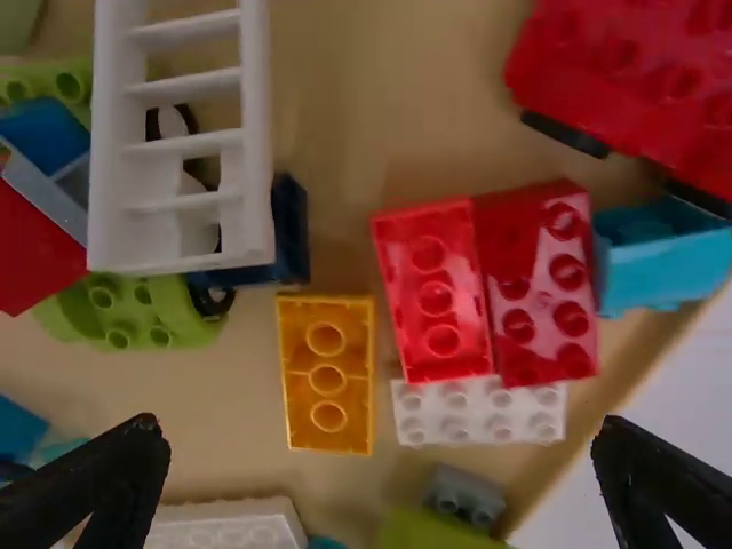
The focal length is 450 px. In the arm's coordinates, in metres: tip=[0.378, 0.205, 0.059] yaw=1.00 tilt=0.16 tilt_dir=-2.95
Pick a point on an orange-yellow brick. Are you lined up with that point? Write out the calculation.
Orange-yellow brick: at (326, 376)
Spot straight below the gripper: (398, 317)
Offset right in the picture ≈ -0.025 m
Offset up in the picture ≈ -0.023 m
Picture right, in the arm's axes = (cos(yaw), sin(yaw)) = (cos(1.00), sin(1.00)) = (0.540, 0.841)
Picture up, in the arm's axes = (-sin(yaw), cos(yaw)) = (-0.841, 0.540)
Move = offset right × picture right + offset up × picture up = -0.025 × (0.540, 0.841) + (-0.023) × (-0.841, 0.540) = (0.006, -0.033) m
New position = tip + move = (0.378, 0.205) + (0.006, -0.033) = (0.384, 0.172) m
Length of the move = √(0.006² + (-0.033)²) = 0.034 m
Lined up (within 0.02 m)? 0.034 ≥ 0.02, so no
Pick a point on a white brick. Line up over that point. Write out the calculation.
White brick: at (478, 412)
Spot straight below the gripper: (398, 317)
Offset right in the picture ≈ 0.031 m
Offset up in the picture ≈ -0.043 m
Picture right, in the arm's axes = (cos(yaw), sin(yaw)) = (cos(1.00), sin(1.00)) = (0.540, 0.841)
Picture up, in the arm's axes = (-sin(yaw), cos(yaw)) = (-0.841, 0.540)
Move = offset right × picture right + offset up × picture up = 0.031 × (0.540, 0.841) + (-0.043) × (-0.841, 0.540) = (0.053, 0.003) m
New position = tip + move = (0.378, 0.205) + (0.053, 0.003) = (0.431, 0.208) m
Length of the move = √(0.053² + 0.003²) = 0.053 m
Lined up already (within 0.02 m)? 0.053 ≥ 0.02, so no
